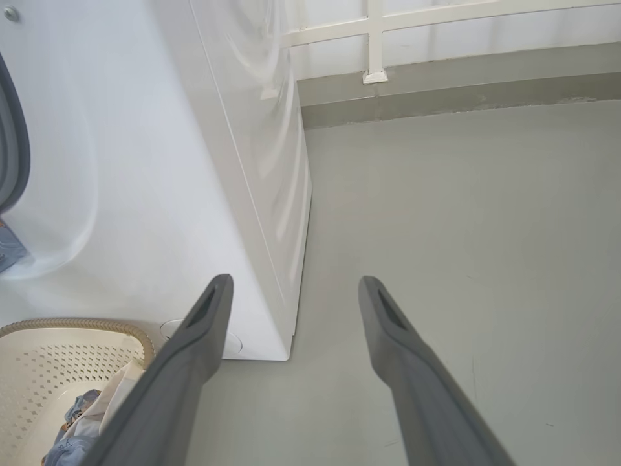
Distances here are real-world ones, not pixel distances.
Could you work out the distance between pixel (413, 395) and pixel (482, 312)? approx 0.455 m
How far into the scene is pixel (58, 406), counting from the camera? That's 0.449 m.
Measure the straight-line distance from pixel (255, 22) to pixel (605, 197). About 0.649 m.
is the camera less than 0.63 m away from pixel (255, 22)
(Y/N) Y
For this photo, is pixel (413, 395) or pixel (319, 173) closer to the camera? Pixel (413, 395) is the nearer one.
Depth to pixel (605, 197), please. I'd estimate 0.572 m.
